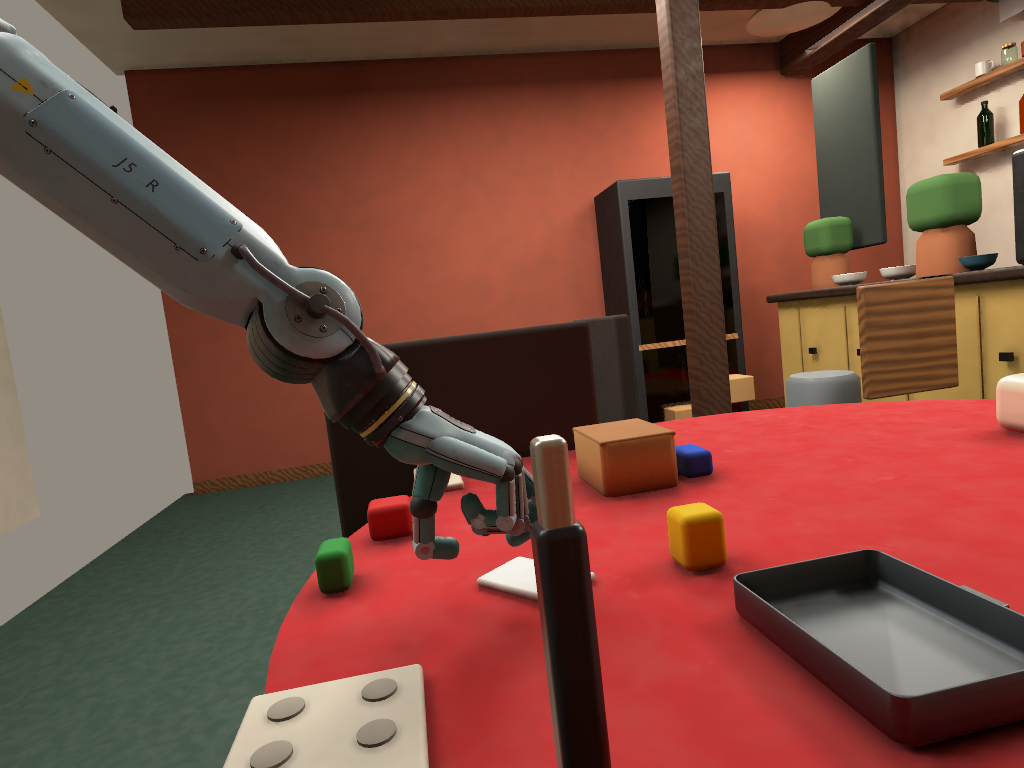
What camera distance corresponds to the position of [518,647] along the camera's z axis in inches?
17.36

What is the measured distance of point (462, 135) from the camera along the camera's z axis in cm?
485.7

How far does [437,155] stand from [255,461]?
274.5 centimetres

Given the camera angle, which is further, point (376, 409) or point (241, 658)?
point (241, 658)

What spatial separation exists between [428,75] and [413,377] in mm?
4462

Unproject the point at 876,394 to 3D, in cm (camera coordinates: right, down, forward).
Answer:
(160.0, 4.6, 273.2)

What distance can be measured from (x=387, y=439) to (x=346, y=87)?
16.172 ft

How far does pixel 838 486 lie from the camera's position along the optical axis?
0.716m

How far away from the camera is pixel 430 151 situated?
15.825 ft

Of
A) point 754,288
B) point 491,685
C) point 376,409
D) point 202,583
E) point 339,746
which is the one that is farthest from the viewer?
point 754,288

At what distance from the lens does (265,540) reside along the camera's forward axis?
3.355 m

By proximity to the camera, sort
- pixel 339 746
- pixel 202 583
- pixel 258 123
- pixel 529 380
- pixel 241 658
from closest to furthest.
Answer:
pixel 339 746 < pixel 529 380 < pixel 241 658 < pixel 202 583 < pixel 258 123

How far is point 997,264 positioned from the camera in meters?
4.745

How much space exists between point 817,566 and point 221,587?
9.298 ft

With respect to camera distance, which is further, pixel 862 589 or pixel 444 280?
pixel 444 280

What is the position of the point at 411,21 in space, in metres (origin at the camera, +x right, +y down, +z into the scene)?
(-0.678, -2.446, 4.200)

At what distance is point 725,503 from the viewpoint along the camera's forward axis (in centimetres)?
70.2

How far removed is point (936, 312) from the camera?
9.035 feet

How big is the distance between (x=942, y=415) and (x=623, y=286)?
12.155 ft

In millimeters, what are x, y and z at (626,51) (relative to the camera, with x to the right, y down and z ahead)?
(926, -2688, 5032)

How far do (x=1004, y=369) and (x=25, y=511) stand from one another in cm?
602.3

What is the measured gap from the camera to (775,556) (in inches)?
21.43
